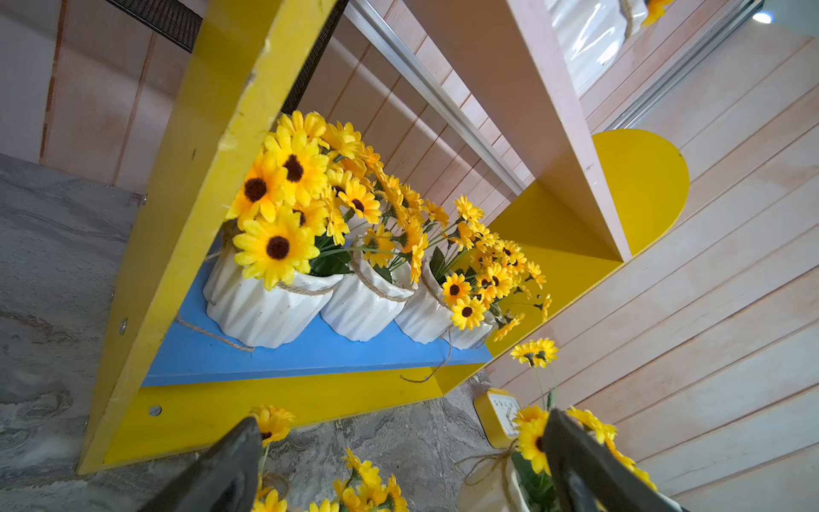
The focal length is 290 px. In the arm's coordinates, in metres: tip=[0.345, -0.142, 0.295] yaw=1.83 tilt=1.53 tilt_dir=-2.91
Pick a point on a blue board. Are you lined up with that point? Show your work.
Blue board: pixel (194, 358)
Spot straight below the gripper: below the image
Gap right in the image ≈ -0.076 m
Gap up in the image ≈ 0.082 m
Image right, in the arm's axes = (cos(yaw), sin(yaw)) = (cos(1.83), sin(1.83)) = (-0.256, 0.967)
Image up, in the arm's axes = (-sin(yaw), cos(yaw)) = (-0.967, -0.256)
Move = gap right × image right + gap up × image up = -0.076 × (-0.256, 0.967) + 0.082 × (-0.967, -0.256) = (-0.060, -0.094) m
New position = tip + move = (0.345, -0.142) + (-0.060, -0.094) = (0.285, -0.236) m
Length of the move = √((-0.060)² + (-0.094)²) = 0.112 m
Lined up (within 0.02 m)? 0.112 ≥ 0.02, so no
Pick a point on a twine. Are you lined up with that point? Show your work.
Twine: pixel (396, 299)
Spot straight below the gripper: below the image
Gap right in the image ≈ 0.045 m
Gap up in the image ≈ 0.174 m
Image right, in the arm's axes = (cos(yaw), sin(yaw)) = (cos(1.83), sin(1.83)) = (-0.256, 0.967)
Image up, in the arm's axes = (-sin(yaw), cos(yaw)) = (-0.967, -0.256)
Move = gap right × image right + gap up × image up = 0.045 × (-0.256, 0.967) + 0.174 × (-0.967, -0.256) = (-0.180, -0.001) m
New position = tip + move = (0.345, -0.142) + (-0.180, -0.001) = (0.165, -0.143) m
Length of the move = √((-0.180)² + (-0.001)²) = 0.180 m
Lined up (within 0.02 m)? 0.180 ≥ 0.02, so no
